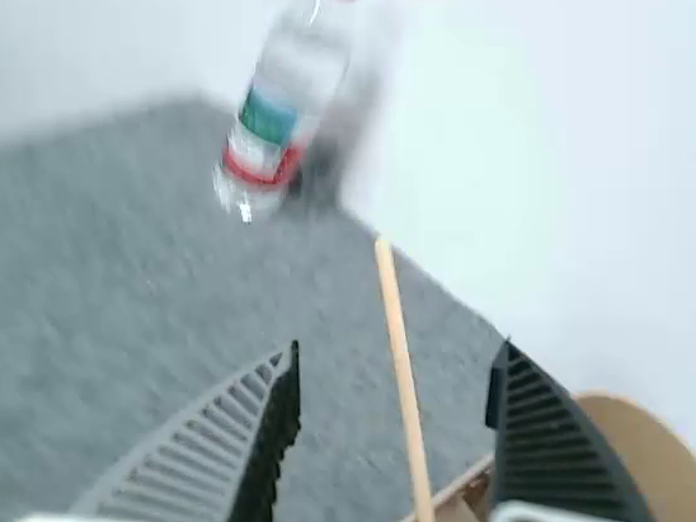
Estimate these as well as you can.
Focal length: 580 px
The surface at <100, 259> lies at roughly 37.4 centimetres from the camera.
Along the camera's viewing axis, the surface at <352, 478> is 34.8 centimetres out.
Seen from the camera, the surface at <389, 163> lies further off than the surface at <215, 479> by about 41.2 centimetres.
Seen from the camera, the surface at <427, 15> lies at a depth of 42.5 centimetres.
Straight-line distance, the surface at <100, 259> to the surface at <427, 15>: 28.9 centimetres.
